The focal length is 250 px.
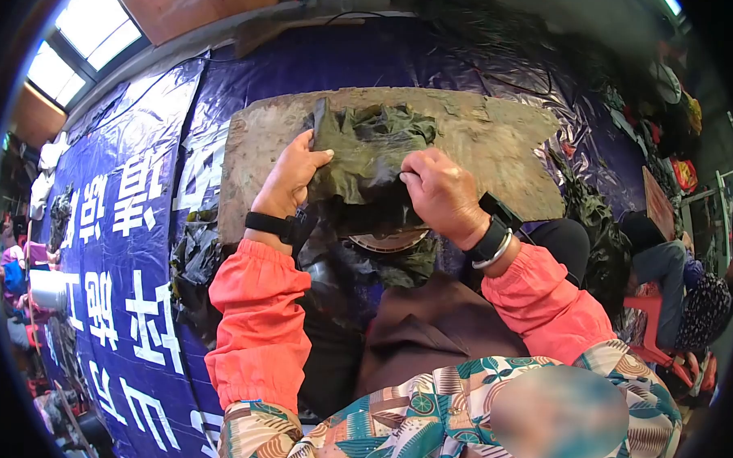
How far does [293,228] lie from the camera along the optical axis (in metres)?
0.32

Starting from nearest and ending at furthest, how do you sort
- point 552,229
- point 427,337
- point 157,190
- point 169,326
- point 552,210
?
point 427,337 < point 552,229 < point 552,210 < point 169,326 < point 157,190

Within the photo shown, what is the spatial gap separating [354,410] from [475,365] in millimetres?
137

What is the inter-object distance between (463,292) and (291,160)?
366mm

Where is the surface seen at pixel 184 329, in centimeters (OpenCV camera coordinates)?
(-71.6, 38.8, 72.0)

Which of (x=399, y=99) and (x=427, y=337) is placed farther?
(x=399, y=99)

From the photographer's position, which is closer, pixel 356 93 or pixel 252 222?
pixel 252 222

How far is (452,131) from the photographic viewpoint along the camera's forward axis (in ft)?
1.43

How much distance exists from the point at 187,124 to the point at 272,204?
104.7cm

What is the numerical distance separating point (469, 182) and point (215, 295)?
1.122 ft

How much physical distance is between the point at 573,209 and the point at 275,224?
1114 mm

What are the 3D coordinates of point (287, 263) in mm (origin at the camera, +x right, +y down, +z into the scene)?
(-95, 41, 287)

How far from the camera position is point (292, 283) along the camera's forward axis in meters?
0.28

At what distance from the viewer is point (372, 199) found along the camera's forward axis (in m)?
0.38

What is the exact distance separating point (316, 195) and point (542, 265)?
12.34 inches

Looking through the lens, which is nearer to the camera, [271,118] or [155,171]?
[271,118]

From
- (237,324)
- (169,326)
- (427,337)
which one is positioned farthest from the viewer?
(169,326)

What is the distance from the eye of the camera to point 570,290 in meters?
0.24

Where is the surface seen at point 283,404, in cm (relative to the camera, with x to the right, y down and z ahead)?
(-8.7, 17.9, 19.9)

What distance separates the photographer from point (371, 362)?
12.44 inches

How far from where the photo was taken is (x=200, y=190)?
83.0 cm

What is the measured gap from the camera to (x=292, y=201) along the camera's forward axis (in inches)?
12.32

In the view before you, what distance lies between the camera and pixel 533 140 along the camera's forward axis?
1.468 feet
